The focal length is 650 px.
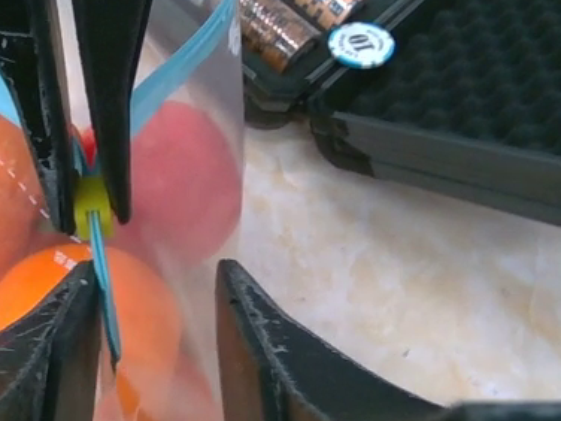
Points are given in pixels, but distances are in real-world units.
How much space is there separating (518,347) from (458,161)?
15.5cm

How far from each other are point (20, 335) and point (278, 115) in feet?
1.09

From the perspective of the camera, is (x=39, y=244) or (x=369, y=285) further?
(x=369, y=285)

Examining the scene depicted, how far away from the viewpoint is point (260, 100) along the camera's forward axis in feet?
1.31

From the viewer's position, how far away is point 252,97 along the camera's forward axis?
0.40m

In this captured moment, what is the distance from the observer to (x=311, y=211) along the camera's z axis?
42.5 cm

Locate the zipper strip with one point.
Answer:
(103, 275)

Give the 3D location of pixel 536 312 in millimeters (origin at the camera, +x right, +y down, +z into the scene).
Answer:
(159, 64, 441)

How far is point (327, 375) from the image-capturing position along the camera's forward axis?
0.09 meters

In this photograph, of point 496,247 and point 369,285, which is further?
point 496,247

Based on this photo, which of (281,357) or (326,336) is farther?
(326,336)

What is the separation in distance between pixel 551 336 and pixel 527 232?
0.07 metres

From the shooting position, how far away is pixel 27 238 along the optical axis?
17.7 centimetres

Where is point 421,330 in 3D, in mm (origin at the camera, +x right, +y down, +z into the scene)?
(83, 72, 412)

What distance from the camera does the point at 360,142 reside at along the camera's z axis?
369 millimetres

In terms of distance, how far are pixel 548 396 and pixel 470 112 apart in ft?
0.59

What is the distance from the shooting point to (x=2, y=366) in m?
0.08

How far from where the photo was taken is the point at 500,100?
0.38 meters
